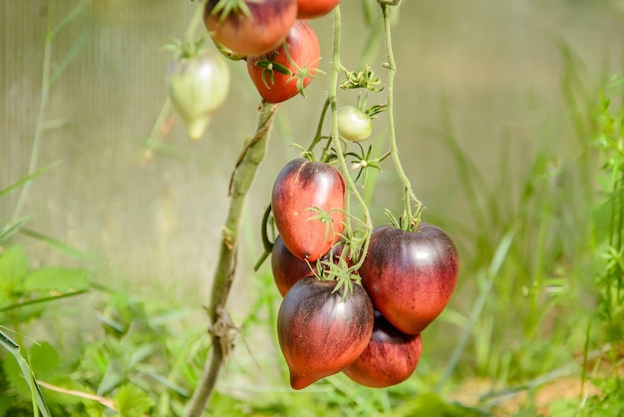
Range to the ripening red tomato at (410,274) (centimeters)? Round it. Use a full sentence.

The camera sees the ripening red tomato at (410,274) at a depth of 68 centimeters.

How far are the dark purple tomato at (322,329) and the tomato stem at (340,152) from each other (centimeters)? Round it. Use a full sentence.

In the real scene, the dark purple tomato at (322,329) and the tomato stem at (340,152) are separated by 12 centimeters, point to point.

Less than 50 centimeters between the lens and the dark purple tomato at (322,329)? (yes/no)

no

